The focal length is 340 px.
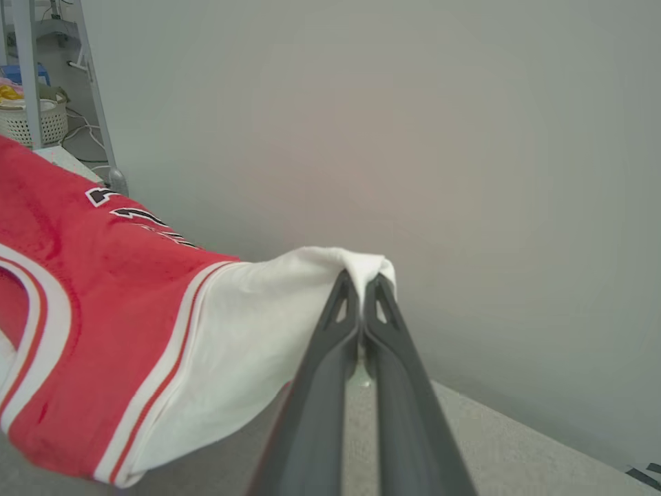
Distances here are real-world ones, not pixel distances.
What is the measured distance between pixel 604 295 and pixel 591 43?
0.266 m

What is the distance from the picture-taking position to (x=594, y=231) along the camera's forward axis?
0.339 metres

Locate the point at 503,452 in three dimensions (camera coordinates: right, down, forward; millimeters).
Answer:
(150, 178, 281)

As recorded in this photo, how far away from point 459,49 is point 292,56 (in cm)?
20.2

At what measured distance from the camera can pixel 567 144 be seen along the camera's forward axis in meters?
0.314

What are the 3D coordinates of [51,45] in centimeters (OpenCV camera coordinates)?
(-201.7, -146.6, 242.2)

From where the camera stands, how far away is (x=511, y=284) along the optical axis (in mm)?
417

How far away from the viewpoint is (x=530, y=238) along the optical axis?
37.7cm

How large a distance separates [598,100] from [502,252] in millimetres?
185

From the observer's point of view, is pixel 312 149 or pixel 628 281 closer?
pixel 628 281

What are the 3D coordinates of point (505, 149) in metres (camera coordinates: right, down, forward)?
(0.184, -0.104, 0.345)

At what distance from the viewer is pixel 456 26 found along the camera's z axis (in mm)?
314

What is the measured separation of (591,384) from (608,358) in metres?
0.053

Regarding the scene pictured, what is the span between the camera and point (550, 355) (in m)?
0.438

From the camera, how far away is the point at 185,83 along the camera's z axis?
531 mm

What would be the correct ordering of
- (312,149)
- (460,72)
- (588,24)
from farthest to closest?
(312,149) → (460,72) → (588,24)

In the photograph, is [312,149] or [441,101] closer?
[441,101]

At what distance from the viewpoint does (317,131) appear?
0.452m

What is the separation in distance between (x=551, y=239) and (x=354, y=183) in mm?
250

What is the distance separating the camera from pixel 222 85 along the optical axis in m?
0.496

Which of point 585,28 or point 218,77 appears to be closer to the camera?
point 585,28

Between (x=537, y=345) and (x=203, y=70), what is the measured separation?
0.615m

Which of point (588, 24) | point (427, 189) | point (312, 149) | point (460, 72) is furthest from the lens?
point (312, 149)
